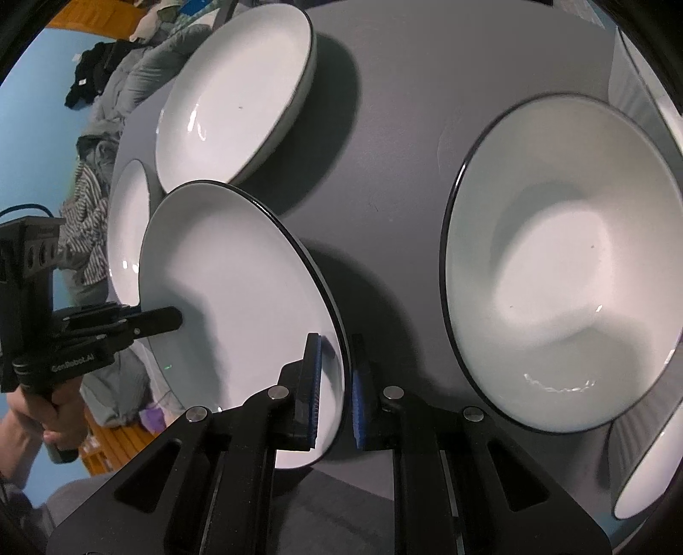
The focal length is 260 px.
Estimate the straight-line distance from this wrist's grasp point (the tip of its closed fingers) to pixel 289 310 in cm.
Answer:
3.1

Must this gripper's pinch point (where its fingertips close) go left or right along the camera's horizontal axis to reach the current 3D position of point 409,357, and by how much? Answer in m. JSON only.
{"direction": "right", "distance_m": 0.043}

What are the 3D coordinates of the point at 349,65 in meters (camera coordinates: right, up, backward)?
(0.011, 0.136, -0.127)

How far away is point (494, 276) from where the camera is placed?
10.7 cm

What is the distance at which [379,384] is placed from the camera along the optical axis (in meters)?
0.084

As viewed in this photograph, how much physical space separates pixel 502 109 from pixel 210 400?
267mm

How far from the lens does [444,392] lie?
0.134m

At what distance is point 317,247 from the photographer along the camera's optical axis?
16.0cm

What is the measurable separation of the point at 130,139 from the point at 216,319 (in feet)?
1.301

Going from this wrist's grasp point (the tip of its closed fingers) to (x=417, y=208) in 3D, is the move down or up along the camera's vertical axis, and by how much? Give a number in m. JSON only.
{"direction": "up", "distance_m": 0.073}

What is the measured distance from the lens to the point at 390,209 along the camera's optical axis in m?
0.136

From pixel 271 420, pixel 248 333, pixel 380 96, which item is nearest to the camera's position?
pixel 271 420

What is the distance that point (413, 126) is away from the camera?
0.120 m

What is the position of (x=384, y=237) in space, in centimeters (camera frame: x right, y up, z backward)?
(2.9, 2.2, -14.0)

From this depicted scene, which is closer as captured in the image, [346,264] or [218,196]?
[218,196]

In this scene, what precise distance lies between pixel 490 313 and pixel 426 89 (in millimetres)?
124

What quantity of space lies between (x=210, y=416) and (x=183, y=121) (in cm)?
25.3

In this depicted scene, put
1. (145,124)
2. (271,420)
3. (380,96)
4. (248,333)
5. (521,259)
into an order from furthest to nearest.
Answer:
1. (145,124)
2. (248,333)
3. (380,96)
4. (521,259)
5. (271,420)

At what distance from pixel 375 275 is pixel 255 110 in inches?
5.80

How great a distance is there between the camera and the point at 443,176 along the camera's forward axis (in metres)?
0.119

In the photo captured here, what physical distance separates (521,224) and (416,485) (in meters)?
0.116

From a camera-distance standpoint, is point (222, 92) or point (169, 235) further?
point (222, 92)

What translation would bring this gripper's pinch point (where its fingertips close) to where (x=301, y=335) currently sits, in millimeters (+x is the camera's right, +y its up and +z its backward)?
(-17, 7, -3)

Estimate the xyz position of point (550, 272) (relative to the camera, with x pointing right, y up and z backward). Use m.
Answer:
(0.106, 0.003, -0.095)

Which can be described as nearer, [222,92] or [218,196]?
[218,196]

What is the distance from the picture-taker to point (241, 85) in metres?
0.162

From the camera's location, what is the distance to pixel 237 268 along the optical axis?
0.142 m
